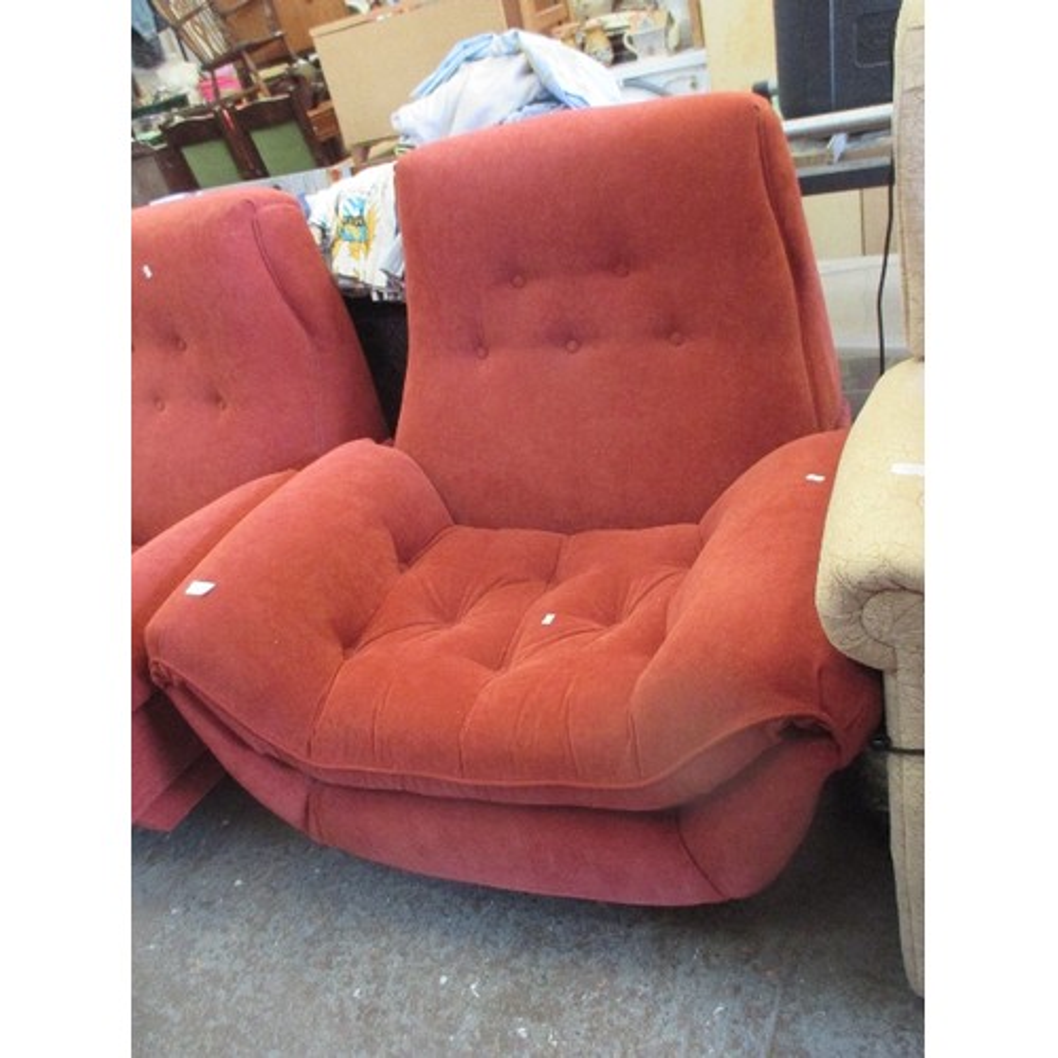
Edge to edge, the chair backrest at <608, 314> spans 74 centimeters.
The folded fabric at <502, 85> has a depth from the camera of 242 centimeters.
